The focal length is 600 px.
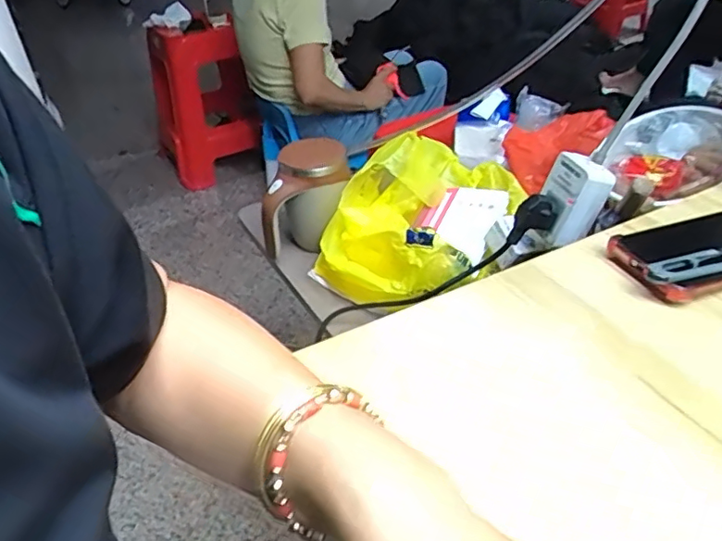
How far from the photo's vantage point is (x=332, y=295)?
2.458ft

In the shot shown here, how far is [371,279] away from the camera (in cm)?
66.8

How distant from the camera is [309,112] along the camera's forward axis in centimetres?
157.0

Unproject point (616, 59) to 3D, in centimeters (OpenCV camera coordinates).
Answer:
(107.0, -88.3, 252.1)

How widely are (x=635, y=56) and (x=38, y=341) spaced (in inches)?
103.25

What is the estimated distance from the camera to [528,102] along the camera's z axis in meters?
0.95

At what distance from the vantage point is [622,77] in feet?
8.07

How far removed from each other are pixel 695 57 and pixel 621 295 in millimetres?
2120

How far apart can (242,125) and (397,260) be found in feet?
5.23

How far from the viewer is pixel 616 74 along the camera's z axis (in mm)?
2540

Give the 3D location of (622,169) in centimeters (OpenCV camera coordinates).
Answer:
(27.6, -10.7, 63.5)

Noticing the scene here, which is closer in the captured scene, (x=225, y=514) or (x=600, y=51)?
(x=225, y=514)

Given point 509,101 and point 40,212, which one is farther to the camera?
point 509,101

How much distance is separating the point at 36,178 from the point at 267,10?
1377 mm

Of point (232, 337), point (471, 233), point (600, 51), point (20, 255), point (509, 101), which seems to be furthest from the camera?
point (600, 51)

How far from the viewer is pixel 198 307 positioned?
30.9cm

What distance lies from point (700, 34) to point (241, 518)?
201.6 centimetres

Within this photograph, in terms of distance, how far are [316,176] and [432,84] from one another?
1.03m

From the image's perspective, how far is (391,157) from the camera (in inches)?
28.11

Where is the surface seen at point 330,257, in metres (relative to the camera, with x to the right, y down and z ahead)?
(-0.035, -0.015, 0.707)

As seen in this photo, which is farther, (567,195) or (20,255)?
(567,195)

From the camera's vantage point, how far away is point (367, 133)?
5.381ft

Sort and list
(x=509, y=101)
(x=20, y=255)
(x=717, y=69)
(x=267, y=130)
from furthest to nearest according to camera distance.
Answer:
(x=717, y=69) > (x=267, y=130) > (x=509, y=101) > (x=20, y=255)
